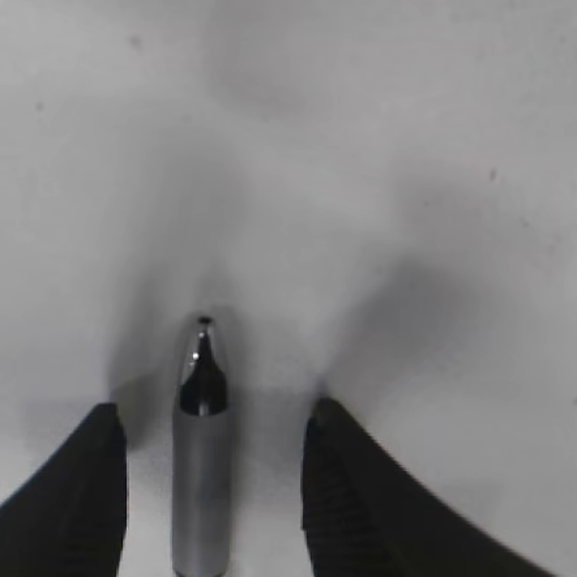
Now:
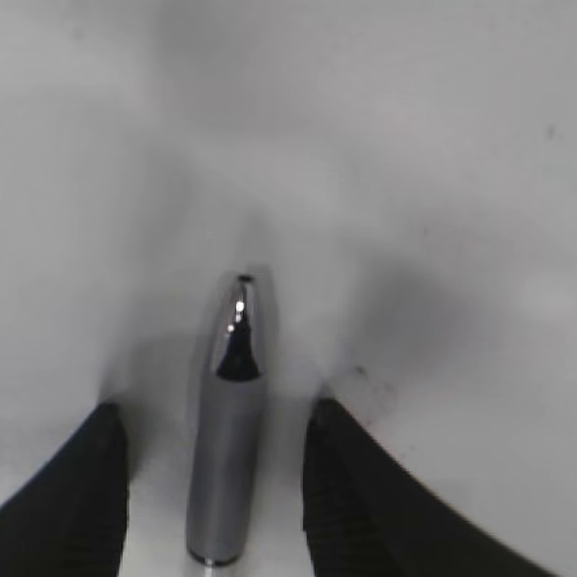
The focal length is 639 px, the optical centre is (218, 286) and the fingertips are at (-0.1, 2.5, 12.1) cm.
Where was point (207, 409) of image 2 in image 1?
[178, 436]
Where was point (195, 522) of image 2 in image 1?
[178, 545]
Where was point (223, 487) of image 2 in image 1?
[200, 512]
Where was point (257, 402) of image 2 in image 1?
[227, 431]
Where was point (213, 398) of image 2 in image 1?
[181, 428]
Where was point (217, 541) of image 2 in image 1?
[199, 562]
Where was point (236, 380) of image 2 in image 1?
[201, 415]
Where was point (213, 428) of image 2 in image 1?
[185, 455]
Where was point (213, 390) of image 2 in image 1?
[181, 421]
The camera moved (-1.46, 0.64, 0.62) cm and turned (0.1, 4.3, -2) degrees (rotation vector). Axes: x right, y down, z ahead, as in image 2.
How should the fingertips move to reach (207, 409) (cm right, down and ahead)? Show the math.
Same point in image 1: (178, 436)
Lens distortion: small
With the camera's turn undone = (178, 436) rotated by (-0.1, -4.3, 2) degrees = (124, 436)
Parallax in x = 124 - 207 = -83 px
Pixels from centre = 124 - 218 = -94 px
Depth = (focal length · move right - pixels from centre · move ahead) / parallax = (639 · (-1.46) - (-94) · 0.62) / (-83) = (-932.94 - (-58.28)) / (-83) = -874.66 / (-83) = 10.5 cm
Right of the camera = (x - centre x) · depth / focal length = (207 - 218) · 10.5 / 639 = -0.2 cm
Down from the camera = (y - centre y) · depth / focal length = (409 - 286) · 10.5 / 639 = 2.0 cm
Offset = (right, down, depth) - fingertips = (-0.2, 2.0, 10.5) - (-0.1, 2.5, 12.1) = (-0.1, -0.5, -1.6) cm
Between the fingers? maybe
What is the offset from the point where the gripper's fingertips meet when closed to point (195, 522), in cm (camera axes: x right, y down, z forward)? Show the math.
Same point in image 1: (178, 545)
Lens distortion: small
With the camera's turn undone = (178, 545) rotated by (-0.1, -4.3, 2) degrees = (120, 546)
Parallax in x = 120 - 195 = -75 px
Pixels from centre = 120 - 218 = -98 px
Depth = (focal length · move right - pixels from centre · move ahead) / parallax = (639 · (-1.46) - (-98) · 0.62) / (-75) = (-932.94 - (-60.76)) / (-75) = -872.18 / (-75) = 11.6 cm
Right of the camera = (x - centre x) · depth / focal length = (195 - 218) · 11.6 / 639 = -0.4 cm
Down from the camera = (y - centre y) · depth / focal length = (522 - 286) · 11.6 / 639 = 4.3 cm
Offset = (right, down, depth) - fingertips = (-0.4, 4.3, 11.6) - (-0.1, 2.5, 12.1) = (-0.3, 1.8, -0.5) cm
Between the fingers? maybe
